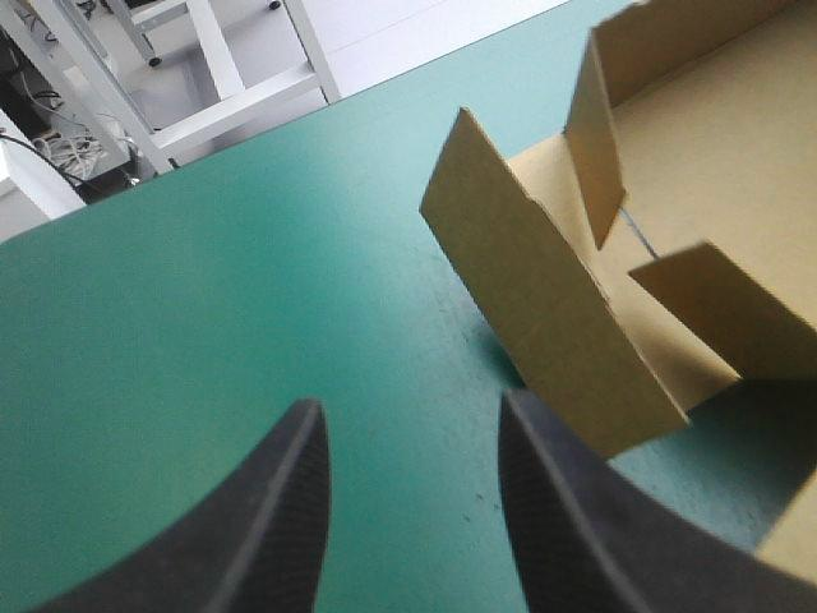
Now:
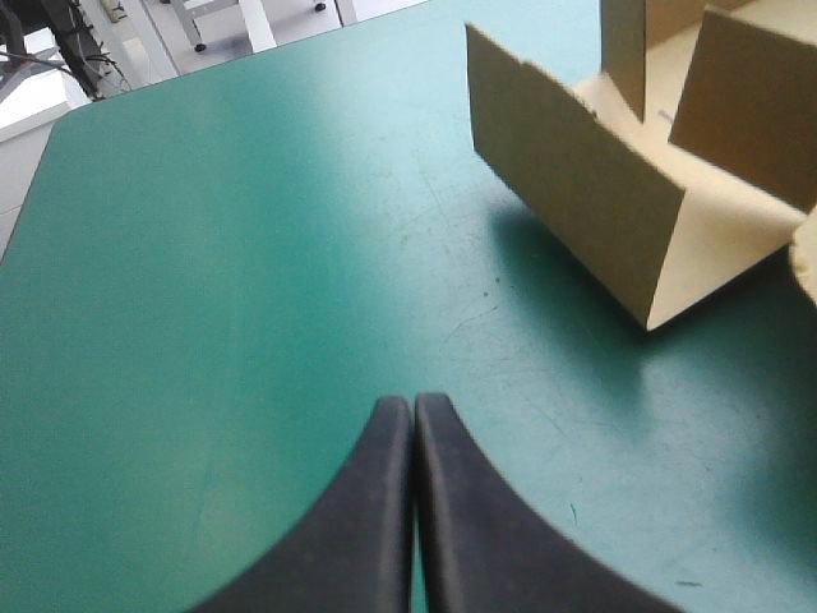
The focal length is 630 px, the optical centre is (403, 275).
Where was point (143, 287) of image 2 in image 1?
[87, 508]
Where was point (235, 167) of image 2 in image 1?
[182, 327]
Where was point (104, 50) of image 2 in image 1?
[50, 84]
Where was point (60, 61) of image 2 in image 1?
[0, 126]
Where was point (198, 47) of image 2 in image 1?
[152, 62]
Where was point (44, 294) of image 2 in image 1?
out of view
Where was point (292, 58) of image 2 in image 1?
[237, 165]
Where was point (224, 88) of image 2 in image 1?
[164, 210]
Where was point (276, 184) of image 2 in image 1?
[227, 351]
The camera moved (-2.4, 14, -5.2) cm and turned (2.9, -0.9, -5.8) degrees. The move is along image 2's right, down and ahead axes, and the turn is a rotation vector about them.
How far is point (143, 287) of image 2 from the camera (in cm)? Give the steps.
In image 1: (87, 508)
Lens distortion: small
With the camera's turn undone = (87, 508) rotated by (-2.9, 0.9, 5.8) degrees = (70, 510)
Shift in y = 510 - 287 = 223 px
Pixels from centre = 510 - 275 = 235 px
Depth = (focal length * move down - pixels from centre * move ahead) / shift = (630 * 14 - 235 * (-5.2)) / 223 = (8820 - (-1222)) / 223 = 10042 / 223 = 45.0 cm
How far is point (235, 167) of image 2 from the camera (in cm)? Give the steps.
In image 1: (182, 327)
Lens distortion: small
With the camera's turn undone = (182, 327) rotated by (-2.9, 0.9, 5.8) degrees = (186, 337)
Shift in y = 337 - 167 = 170 px
Pixels from centre = 337 - 275 = 62 px
Depth = (focal length * move down - pixels from centre * move ahead) / shift = (630 * 14 - 62 * (-5.2)) / 170 = (8820 - (-322.4)) / 170 = 9142.4 / 170 = 53.8 cm
